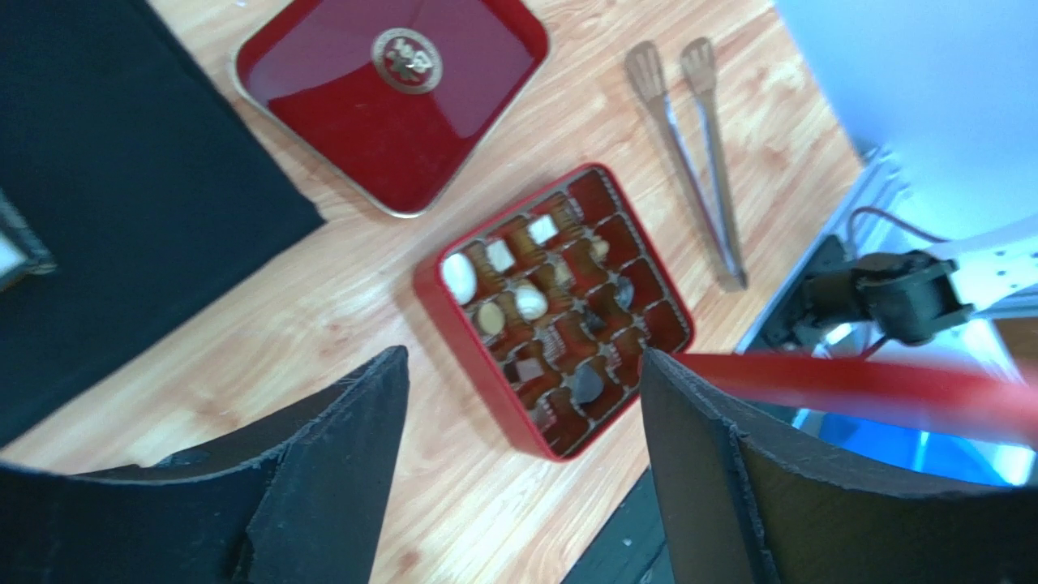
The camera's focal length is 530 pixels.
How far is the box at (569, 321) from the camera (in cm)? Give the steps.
Physical size ≈ 18.7 cm
Opposite edges: (501, 212), (624, 409)
Size in pixels = √((624 - 501)² + (409 - 212)²) = 232 px
Depth = focal length · physical size / size in pixels = 530 · 18.7 / 232 = 42.7 cm
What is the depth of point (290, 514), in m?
0.074
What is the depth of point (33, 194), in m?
0.302
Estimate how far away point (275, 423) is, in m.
0.089
